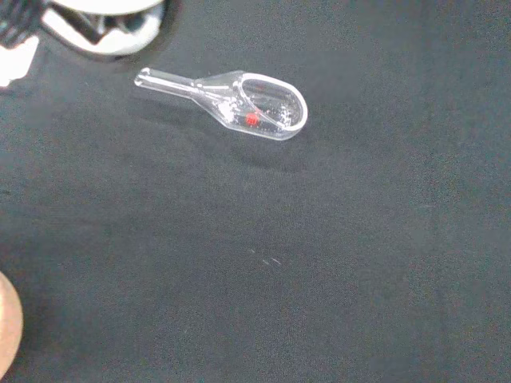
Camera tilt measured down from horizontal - 63°
